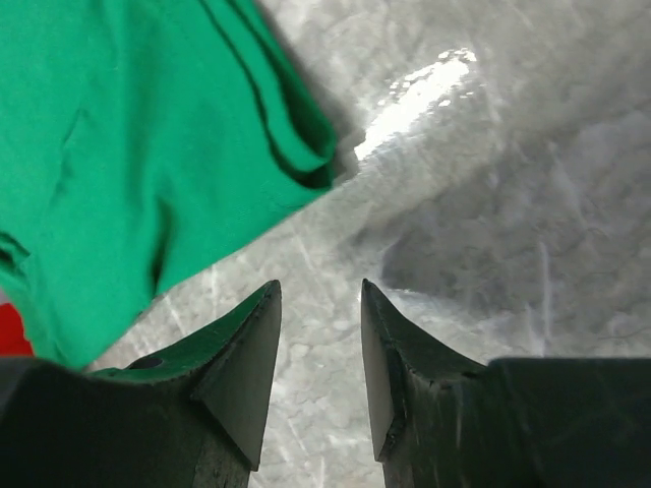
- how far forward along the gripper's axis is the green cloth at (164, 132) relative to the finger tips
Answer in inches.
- 2.9 in
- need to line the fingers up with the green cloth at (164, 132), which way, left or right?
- Left
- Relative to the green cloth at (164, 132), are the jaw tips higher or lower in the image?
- Lower
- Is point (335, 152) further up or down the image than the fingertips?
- Up
